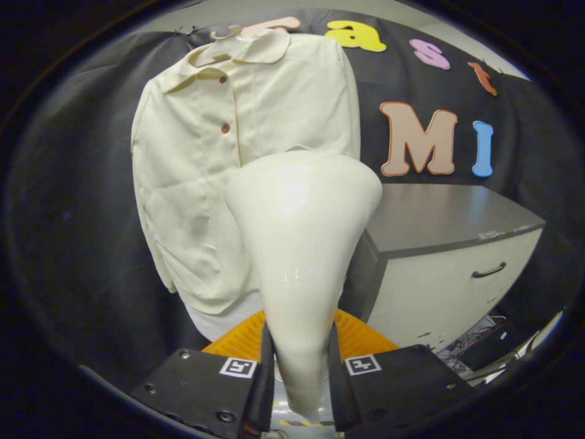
The shirt at pixel (195, 183) and the surface at (168, 279) are 28.8 cm apart.
The vector from the surface at (211, 217) to the surface at (148, 189) has a length of 13.9 cm.
The distance of the surface at (350, 113) from the surface at (302, 360) is about 31.3 cm.
